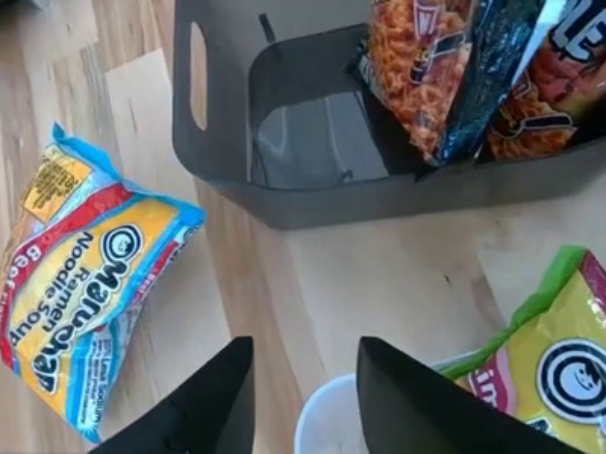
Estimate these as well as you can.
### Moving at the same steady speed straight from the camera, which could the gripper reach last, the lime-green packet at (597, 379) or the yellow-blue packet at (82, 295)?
The yellow-blue packet

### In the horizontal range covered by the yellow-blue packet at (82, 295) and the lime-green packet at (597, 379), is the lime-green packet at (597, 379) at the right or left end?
Right

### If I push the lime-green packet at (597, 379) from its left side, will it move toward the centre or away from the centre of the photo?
Away from the centre

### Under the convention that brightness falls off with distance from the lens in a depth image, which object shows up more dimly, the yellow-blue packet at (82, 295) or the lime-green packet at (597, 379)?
The yellow-blue packet

